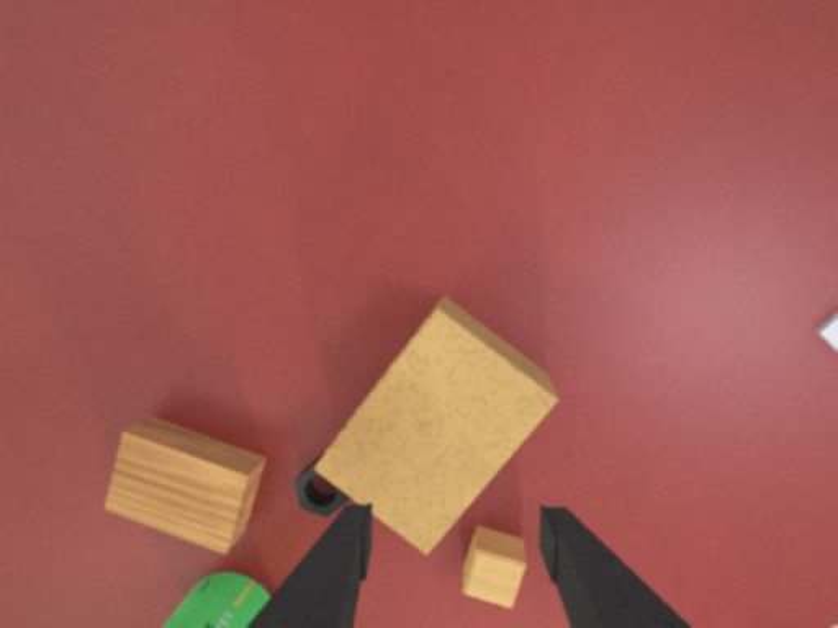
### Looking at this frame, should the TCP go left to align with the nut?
yes

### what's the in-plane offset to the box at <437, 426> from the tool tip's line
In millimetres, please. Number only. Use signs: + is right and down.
[-4, -7]

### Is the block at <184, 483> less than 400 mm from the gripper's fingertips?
yes

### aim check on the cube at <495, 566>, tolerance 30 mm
no

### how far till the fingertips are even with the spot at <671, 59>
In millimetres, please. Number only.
105

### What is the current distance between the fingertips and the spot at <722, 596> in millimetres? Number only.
199

